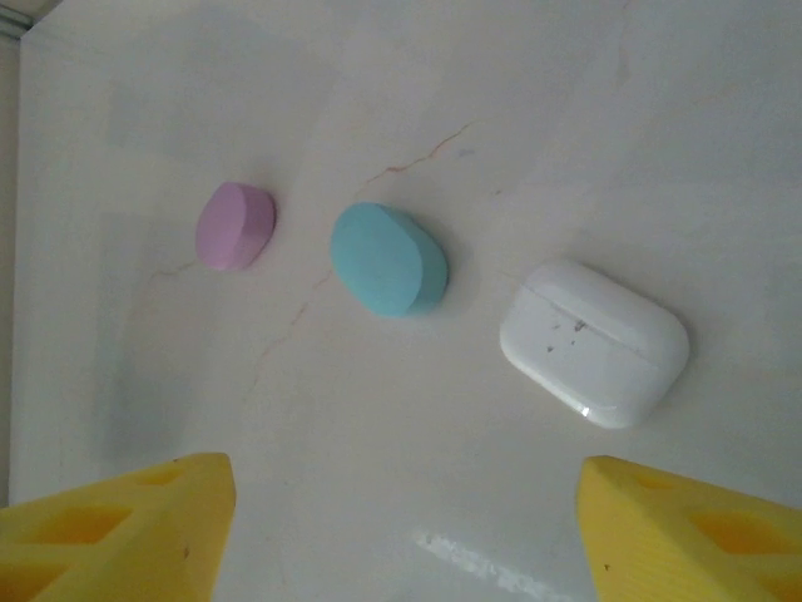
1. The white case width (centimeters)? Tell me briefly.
About 5.6 centimeters, judging by the image.
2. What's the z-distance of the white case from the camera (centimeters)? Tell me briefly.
16.0 centimeters, roughly.
